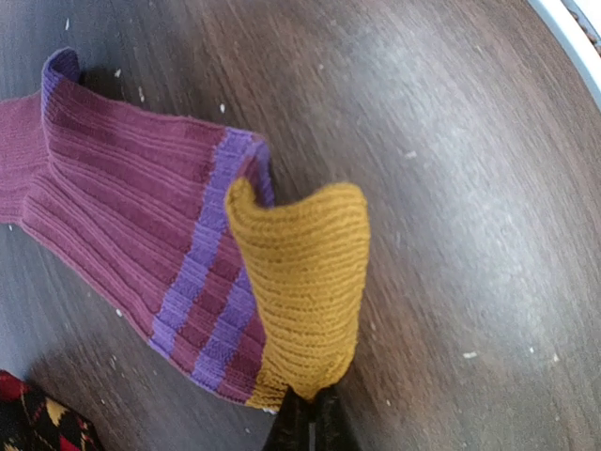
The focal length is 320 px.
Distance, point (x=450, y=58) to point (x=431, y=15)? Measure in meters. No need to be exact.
0.02
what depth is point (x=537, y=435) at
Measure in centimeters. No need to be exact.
8
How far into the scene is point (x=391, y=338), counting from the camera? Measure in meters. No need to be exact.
0.09
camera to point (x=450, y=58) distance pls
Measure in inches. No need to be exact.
3
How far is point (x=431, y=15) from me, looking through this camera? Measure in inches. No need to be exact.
3
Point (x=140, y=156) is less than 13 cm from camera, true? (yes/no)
Yes.
